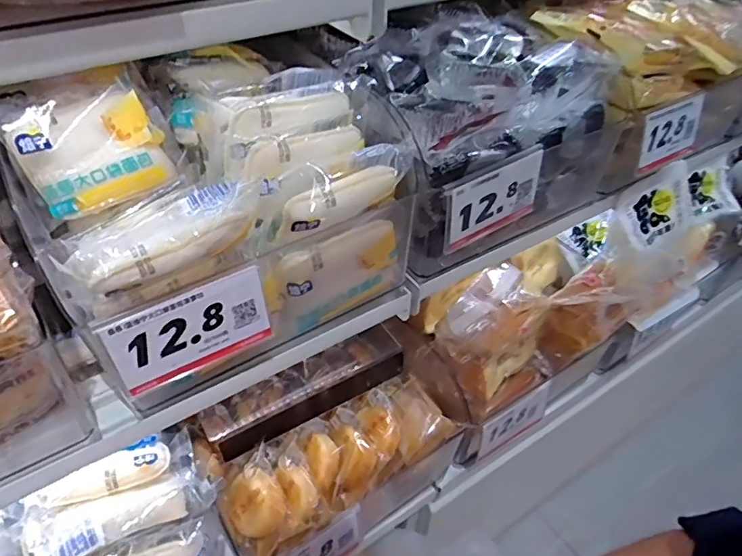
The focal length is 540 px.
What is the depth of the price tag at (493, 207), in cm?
44.6
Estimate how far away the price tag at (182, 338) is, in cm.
33.5
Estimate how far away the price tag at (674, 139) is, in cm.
55.2
